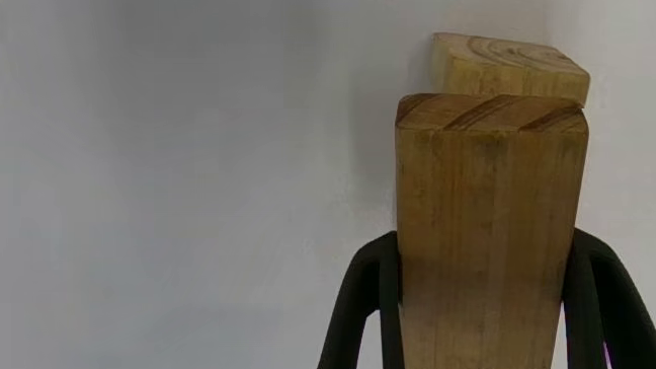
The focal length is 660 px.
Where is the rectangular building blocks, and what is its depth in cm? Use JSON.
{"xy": [486, 248], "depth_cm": 12.0}
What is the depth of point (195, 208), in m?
0.18
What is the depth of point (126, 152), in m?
0.17
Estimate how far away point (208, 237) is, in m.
0.18
